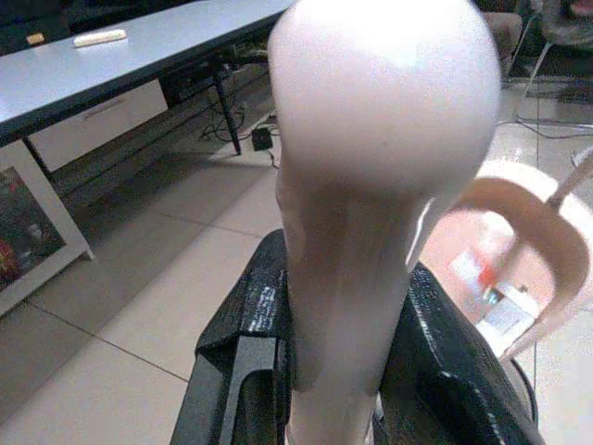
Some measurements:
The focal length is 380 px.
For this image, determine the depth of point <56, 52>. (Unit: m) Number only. 0.885
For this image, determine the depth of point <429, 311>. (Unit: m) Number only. 0.062
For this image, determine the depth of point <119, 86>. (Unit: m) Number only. 0.581
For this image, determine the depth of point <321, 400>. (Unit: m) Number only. 0.077
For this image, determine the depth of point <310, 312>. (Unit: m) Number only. 0.062
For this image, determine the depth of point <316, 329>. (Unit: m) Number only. 0.063
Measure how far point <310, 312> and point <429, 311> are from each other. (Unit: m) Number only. 0.020
